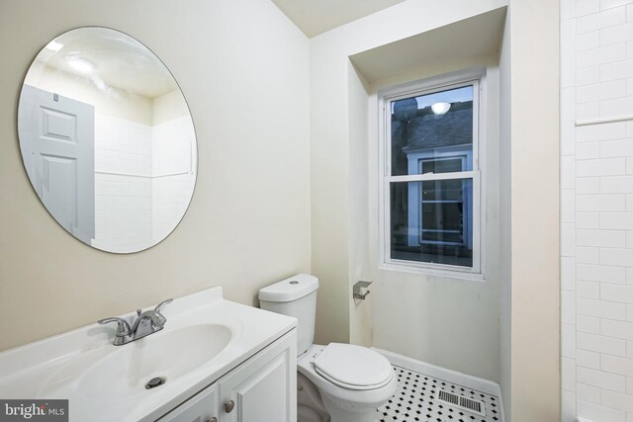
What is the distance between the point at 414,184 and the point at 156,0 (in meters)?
1.82

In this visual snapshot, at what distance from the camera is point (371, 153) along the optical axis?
212cm

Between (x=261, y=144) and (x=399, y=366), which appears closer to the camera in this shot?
(x=261, y=144)

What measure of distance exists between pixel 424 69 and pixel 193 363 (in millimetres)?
2228

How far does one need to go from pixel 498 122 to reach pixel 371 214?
105cm

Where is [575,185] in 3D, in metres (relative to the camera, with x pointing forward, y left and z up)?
(1.11, -1.11, 0.11)

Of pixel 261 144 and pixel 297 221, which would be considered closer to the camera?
pixel 261 144

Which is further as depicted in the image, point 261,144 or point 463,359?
point 463,359

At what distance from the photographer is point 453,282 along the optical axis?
1.83 metres

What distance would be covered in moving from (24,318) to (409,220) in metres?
2.05

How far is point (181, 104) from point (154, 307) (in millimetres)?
825

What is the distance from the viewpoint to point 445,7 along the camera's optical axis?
145 centimetres

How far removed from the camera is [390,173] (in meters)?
2.11

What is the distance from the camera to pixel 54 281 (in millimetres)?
764

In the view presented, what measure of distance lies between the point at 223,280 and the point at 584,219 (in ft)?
5.33

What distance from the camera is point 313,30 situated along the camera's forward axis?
184 centimetres

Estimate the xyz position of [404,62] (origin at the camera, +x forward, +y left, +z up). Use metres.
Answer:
(1.84, -0.62, 1.05)

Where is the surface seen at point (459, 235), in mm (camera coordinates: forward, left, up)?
(1867, -1033, -179)

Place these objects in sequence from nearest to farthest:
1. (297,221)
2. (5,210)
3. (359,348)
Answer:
(5,210)
(359,348)
(297,221)

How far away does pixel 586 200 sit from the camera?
3.59 feet

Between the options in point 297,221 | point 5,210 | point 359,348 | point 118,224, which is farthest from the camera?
point 297,221

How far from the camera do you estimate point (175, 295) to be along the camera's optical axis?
1057mm

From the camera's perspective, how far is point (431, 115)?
6.41 feet
